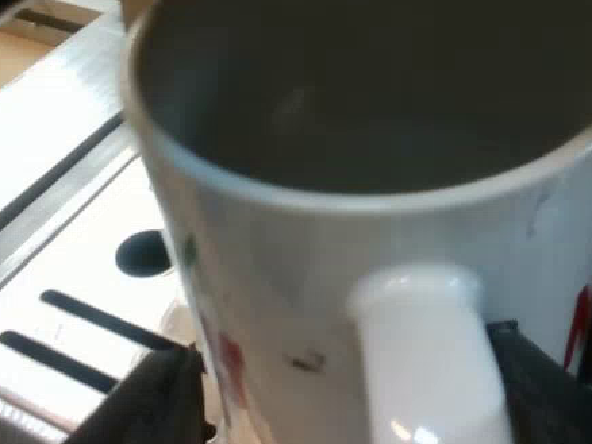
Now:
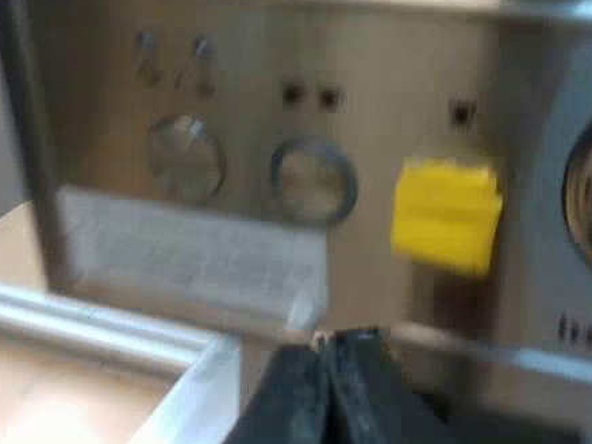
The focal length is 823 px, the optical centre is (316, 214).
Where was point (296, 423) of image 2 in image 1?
on the gripper
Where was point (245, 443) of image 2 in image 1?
on the gripper
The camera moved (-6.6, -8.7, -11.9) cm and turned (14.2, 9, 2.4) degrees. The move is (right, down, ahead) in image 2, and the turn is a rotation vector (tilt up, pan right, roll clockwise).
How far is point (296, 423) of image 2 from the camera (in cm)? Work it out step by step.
In image 1: it moves with the camera, so can't triangulate
Depth by eye: about 8.1 cm
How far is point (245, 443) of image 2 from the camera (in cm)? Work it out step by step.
In image 1: it moves with the camera, so can't triangulate
Depth by eye: about 7.8 cm
